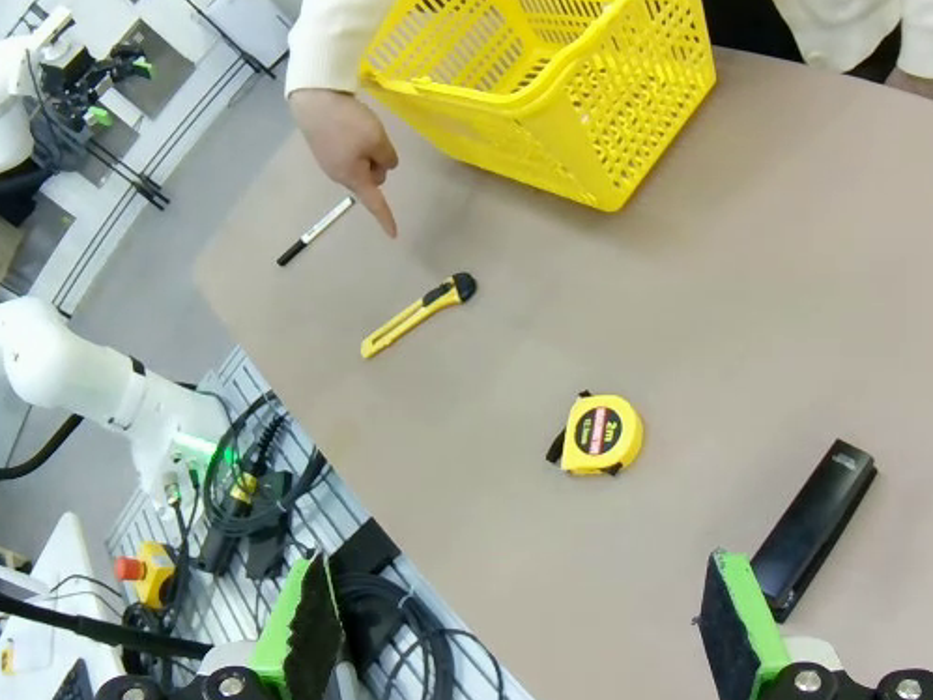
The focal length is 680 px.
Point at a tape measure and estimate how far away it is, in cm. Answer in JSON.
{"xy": [599, 440], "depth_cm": 49.7}
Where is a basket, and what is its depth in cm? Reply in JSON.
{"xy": [550, 103], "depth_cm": 46.8}
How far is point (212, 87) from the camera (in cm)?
399.5
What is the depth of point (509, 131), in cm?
54.9
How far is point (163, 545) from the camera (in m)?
0.936
